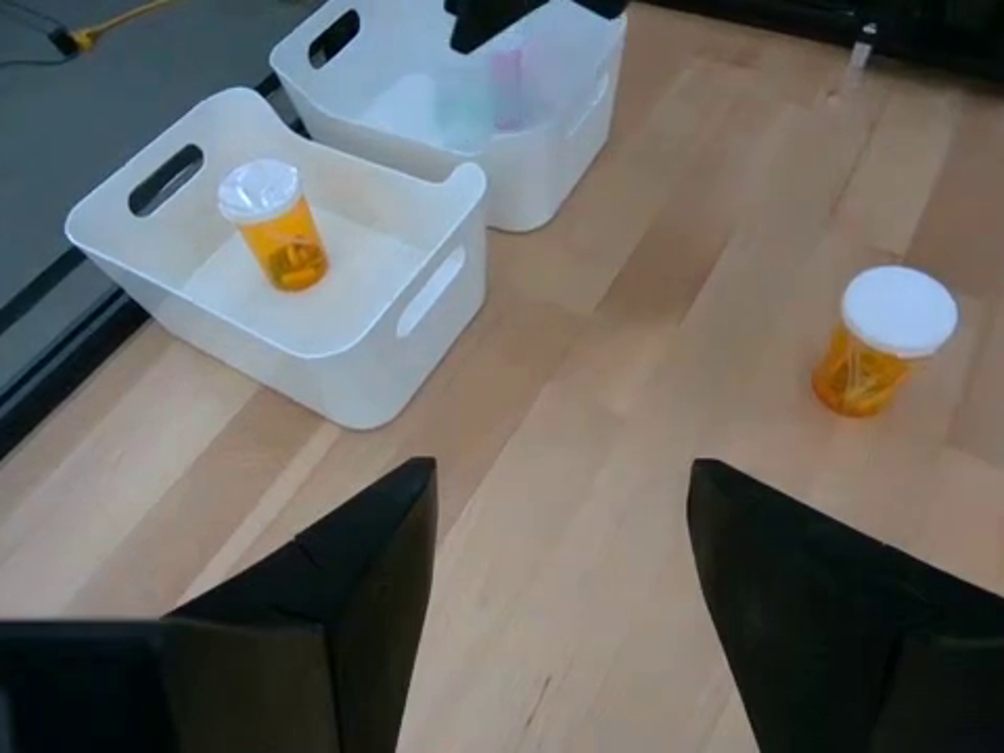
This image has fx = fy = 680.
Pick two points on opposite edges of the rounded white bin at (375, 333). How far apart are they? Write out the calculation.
True size: about 21.0 cm
Edge pixels: (140, 153), (465, 325)
Apparent size = sqrt((465 - 140)^2 + (325 - 153)^2) = 368 px
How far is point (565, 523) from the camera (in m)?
0.324
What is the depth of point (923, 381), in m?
0.350
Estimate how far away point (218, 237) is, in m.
0.432
